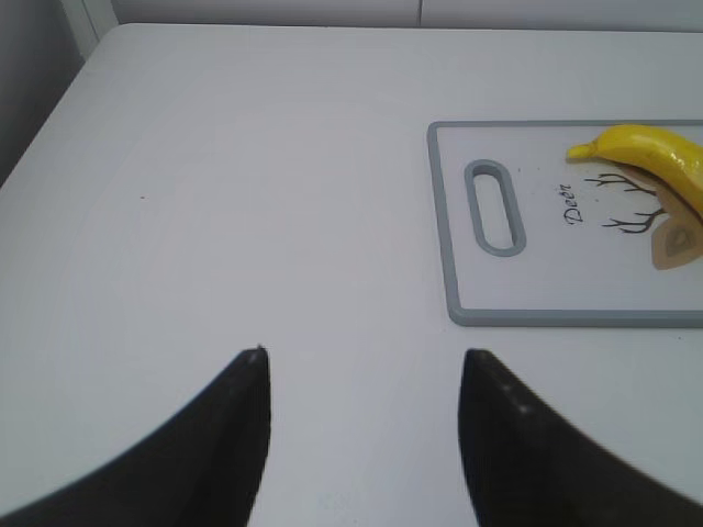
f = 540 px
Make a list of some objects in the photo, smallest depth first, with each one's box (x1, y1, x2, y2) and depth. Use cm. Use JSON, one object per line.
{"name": "white cutting board", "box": [428, 122, 703, 327], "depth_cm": 41.4}
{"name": "yellow banana", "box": [567, 124, 703, 215], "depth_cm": 45.2}

